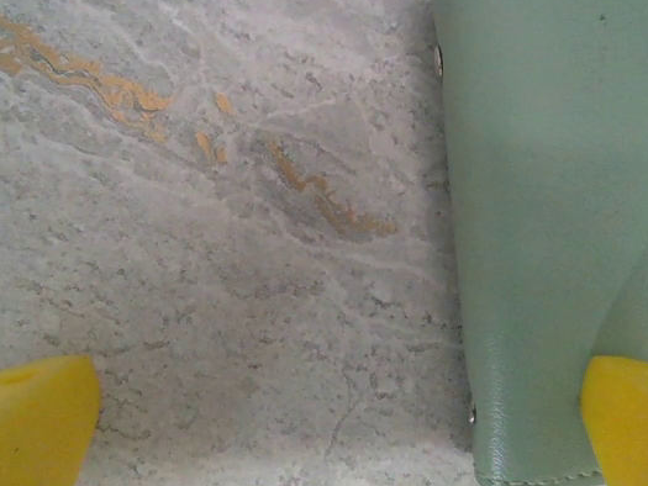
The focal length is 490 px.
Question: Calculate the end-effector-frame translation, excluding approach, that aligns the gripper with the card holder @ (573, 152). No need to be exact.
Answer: Right 4 cm, up 4 cm

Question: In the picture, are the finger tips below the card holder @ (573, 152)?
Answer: Yes

